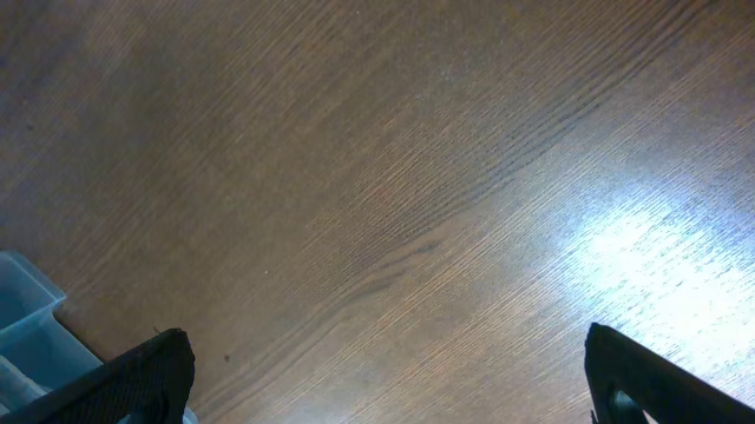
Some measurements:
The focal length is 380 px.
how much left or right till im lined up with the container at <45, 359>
left by 29.2 cm
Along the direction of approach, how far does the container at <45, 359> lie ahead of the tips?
about 17.6 cm
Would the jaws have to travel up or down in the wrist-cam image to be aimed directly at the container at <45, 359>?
down
